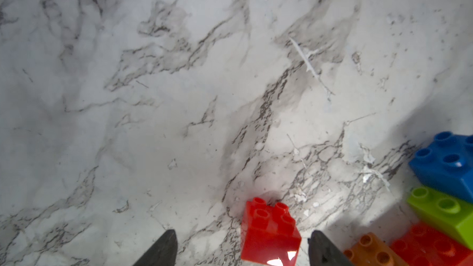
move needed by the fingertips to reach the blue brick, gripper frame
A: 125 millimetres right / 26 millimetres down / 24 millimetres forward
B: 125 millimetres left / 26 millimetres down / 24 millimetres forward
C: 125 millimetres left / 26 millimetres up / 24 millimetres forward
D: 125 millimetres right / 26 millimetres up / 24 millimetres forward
D
